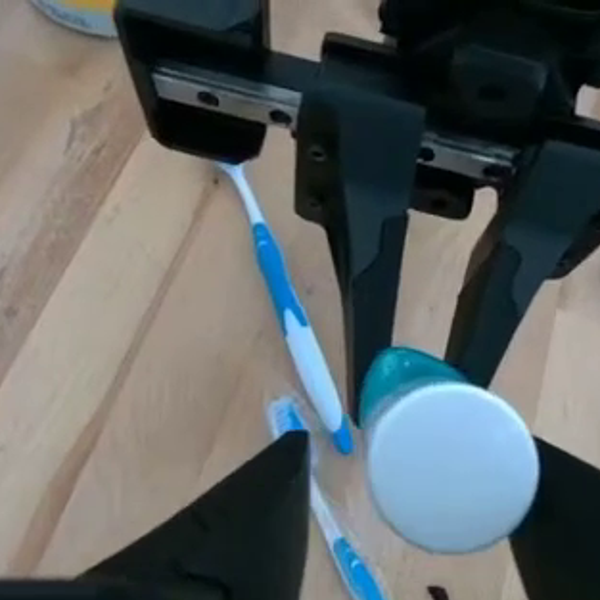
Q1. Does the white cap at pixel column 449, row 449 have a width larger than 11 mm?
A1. yes

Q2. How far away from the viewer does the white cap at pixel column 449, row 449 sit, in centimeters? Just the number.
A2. 7.9

